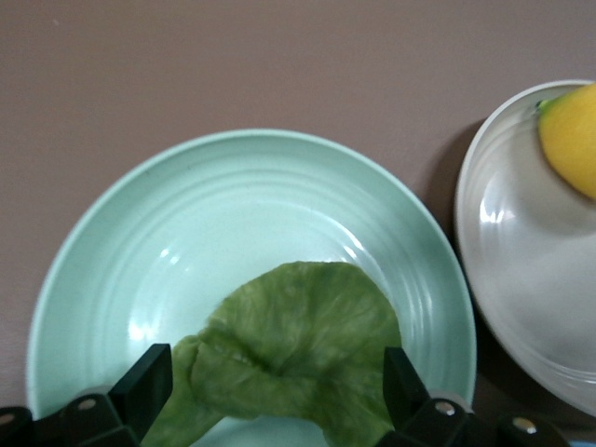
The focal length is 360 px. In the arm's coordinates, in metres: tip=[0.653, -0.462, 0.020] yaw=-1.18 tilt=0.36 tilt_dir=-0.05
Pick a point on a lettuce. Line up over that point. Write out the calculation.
Lettuce: at (298, 345)
Where the gripper would land: (276, 361)
Error right in the picture: about 0.012 m
Error up in the picture: about 0.007 m
Picture right, in the arm's axes = (cos(yaw), sin(yaw)) = (cos(-1.18), sin(-1.18)) = (0.381, -0.925)
Picture up, in the arm's axes = (-sin(yaw), cos(yaw)) = (0.925, 0.381)
Move = error right * picture right + error up * picture up = 0.012 * (0.381, -0.925) + 0.007 * (0.925, 0.381) = (0.011, -0.008) m
Goal = tip + move = (0.653, -0.462) + (0.011, -0.008) = (0.664, -0.470) m
Length of the move = sqrt(0.011^2 + (-0.008)^2) = 0.014 m
Lined up before moving (within 0.02 m)? 0.014 < 0.02, so yes
